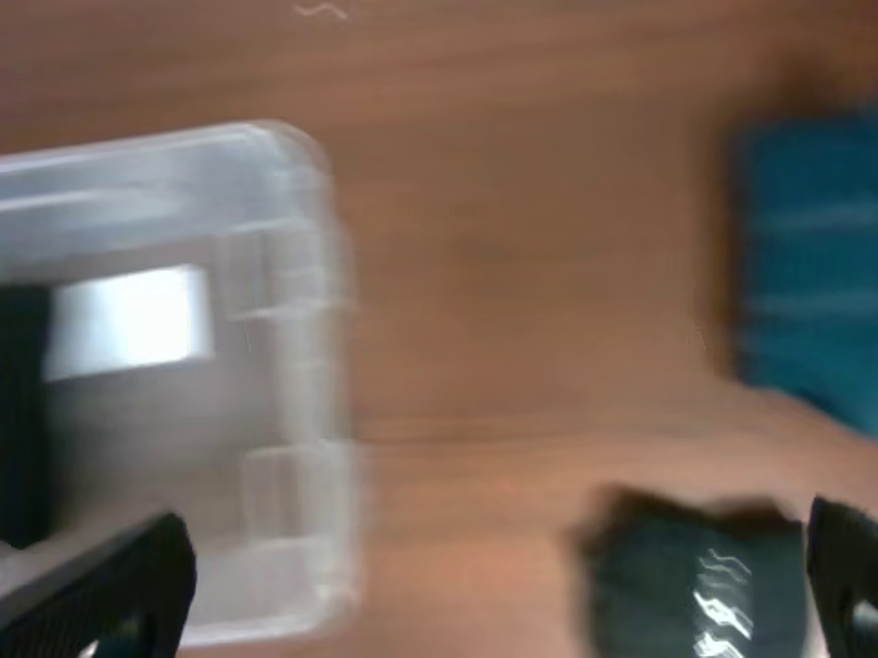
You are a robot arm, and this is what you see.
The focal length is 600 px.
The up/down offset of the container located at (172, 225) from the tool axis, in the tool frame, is 4.5 cm down.
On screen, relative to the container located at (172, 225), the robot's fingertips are lower.
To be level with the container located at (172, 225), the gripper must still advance 36.7 cm.
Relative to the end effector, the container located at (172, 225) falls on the left.
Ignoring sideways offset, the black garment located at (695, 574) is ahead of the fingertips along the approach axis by 22.5 cm.
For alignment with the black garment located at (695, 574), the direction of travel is right.
